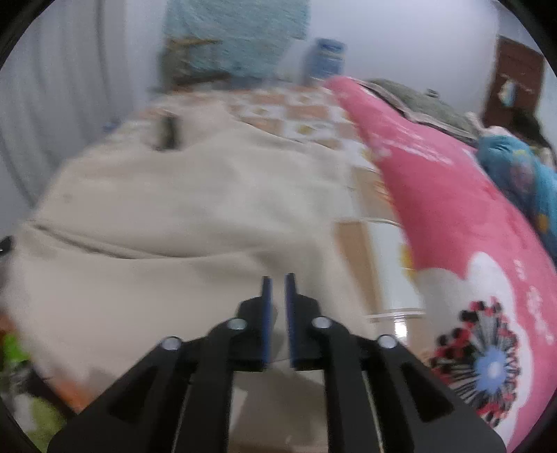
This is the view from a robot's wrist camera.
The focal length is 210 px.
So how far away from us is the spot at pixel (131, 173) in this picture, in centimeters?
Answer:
Maybe 23 centimeters.
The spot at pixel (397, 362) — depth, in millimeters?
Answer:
53 millimeters.
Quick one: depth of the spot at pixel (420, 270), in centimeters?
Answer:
Its depth is about 17 centimeters.
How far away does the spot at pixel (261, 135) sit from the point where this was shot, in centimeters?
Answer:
About 29 centimeters.
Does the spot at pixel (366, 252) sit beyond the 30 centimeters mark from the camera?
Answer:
No.
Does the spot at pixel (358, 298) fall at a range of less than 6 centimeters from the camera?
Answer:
No.
